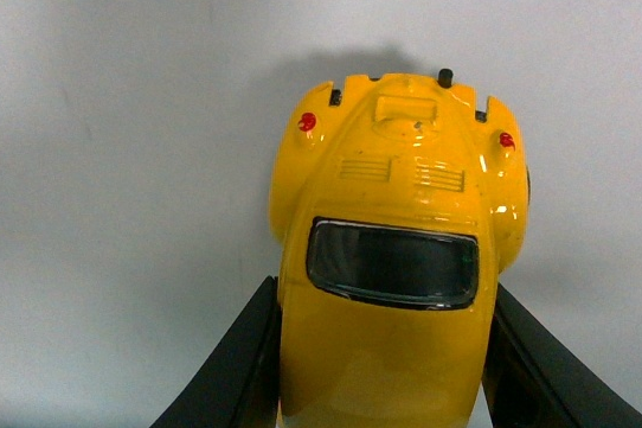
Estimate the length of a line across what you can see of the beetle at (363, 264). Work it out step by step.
Real span ≈ 4.0 cm
Opposite edges: (281, 267), (513, 260)
Span in the image = √((513 - 281)² + (267 - 260)²) = 232 px
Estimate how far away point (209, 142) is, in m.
0.117
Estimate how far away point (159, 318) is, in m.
0.150
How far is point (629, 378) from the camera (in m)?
0.130
